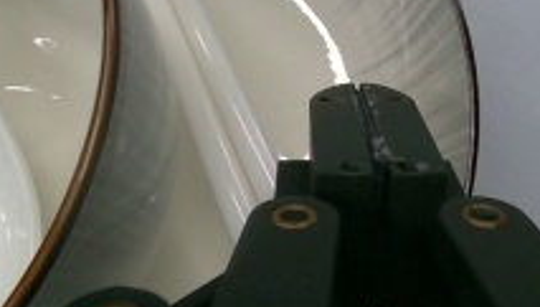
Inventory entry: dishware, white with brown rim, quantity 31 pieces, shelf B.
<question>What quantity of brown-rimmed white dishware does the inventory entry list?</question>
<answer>The entry lists 31 pieces.</answer>
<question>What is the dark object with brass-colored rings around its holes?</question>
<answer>A robot gripper</answer>
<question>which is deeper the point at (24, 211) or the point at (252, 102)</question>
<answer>The point at (252, 102), I'd say.</answer>
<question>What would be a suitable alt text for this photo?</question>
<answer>A dark gripper with closed jaws hovers over shiny, pale round dishware with dark rims.</answer>
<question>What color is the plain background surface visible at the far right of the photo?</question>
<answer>Pale bluish grey</answer>
